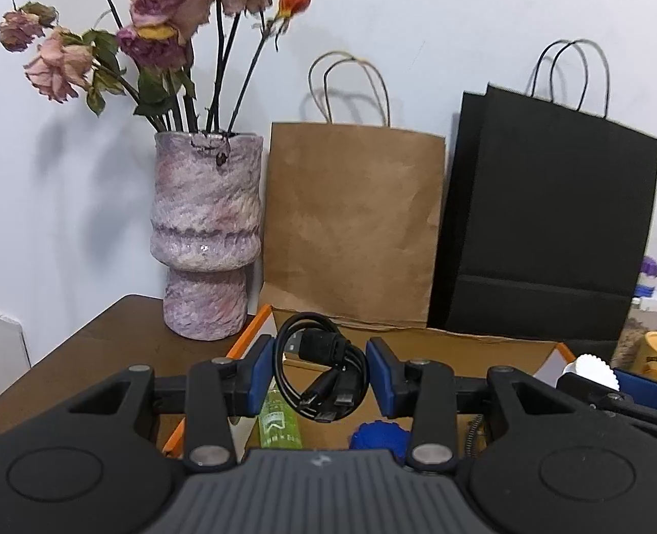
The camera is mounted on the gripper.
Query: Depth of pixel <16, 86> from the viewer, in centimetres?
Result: Roughly 46.1 centimetres.
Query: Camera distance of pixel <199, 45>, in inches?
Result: Roughly 17.0 inches.
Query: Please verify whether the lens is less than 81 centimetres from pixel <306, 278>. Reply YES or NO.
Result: YES
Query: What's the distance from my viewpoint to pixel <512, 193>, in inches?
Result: Depth: 14.0 inches.
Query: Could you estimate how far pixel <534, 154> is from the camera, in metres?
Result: Maybe 0.343 metres.
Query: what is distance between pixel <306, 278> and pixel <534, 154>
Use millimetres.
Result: 294 millimetres or so.
